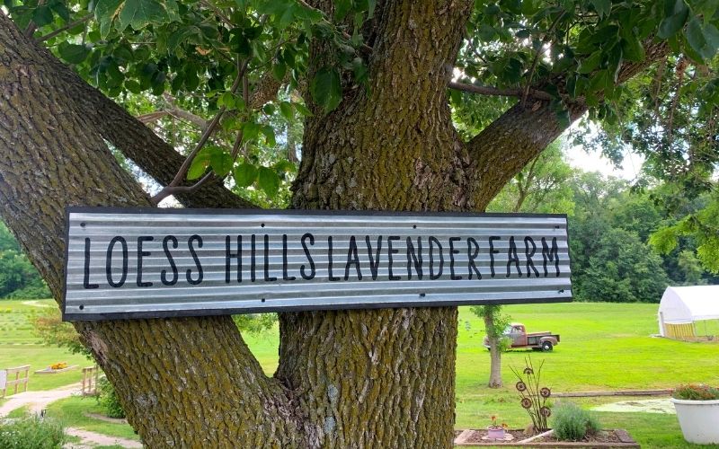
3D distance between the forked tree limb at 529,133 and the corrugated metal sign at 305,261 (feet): 3
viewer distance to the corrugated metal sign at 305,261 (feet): 7
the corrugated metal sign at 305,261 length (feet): 5
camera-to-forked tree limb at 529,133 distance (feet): 8
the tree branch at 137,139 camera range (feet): 8
